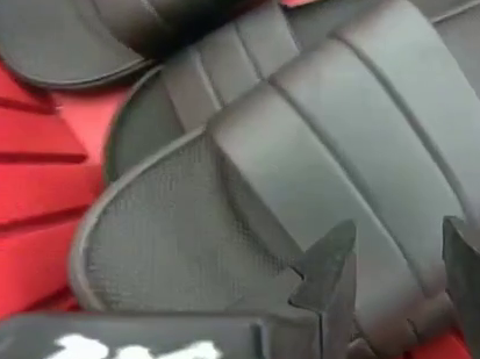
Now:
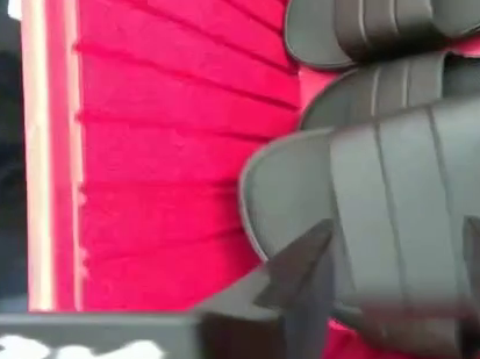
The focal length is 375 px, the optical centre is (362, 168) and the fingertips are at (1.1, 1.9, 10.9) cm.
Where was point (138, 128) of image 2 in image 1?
out of view
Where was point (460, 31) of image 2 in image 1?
out of view
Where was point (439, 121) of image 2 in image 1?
[362, 44]
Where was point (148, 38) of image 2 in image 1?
out of view
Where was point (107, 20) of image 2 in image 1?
out of view
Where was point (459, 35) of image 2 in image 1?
out of view
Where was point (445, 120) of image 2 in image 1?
[369, 40]
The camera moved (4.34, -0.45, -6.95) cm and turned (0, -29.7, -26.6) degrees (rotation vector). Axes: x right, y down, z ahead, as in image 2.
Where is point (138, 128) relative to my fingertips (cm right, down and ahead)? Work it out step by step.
Same point in image 1: out of view, so can't triangulate
Estimated depth ≈ 18.7 cm
Right of the camera = (x - centre x) × depth / focal length = (138 - 362) × 18.7 / 375 = -11.2 cm
Down from the camera = (y - centre y) × depth / focal length = (128 - 168) × 18.7 / 375 = -2.0 cm
From the fingertips = (right, down, depth) - fingertips = (-11.2, -2.0, 18.7) - (1.1, 1.9, 10.9) = (-12.3, -3.9, 7.8) cm
Between the fingers? no
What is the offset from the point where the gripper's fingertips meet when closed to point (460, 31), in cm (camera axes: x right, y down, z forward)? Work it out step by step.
Same point in image 1: out of view, so can't triangulate
Estimated depth ≈ 24.4 cm
Right of the camera = (x - centre x) × depth / focal length = (460 - 362) × 24.4 / 375 = 6.4 cm
Down from the camera = (y - centre y) × depth / focal length = (31 - 168) × 24.4 / 375 = -8.9 cm
From the fingertips = (right, down, depth) - fingertips = (6.4, -8.9, 24.4) - (1.1, 1.9, 10.9) = (5.3, -10.8, 13.5) cm
Between the fingers? no
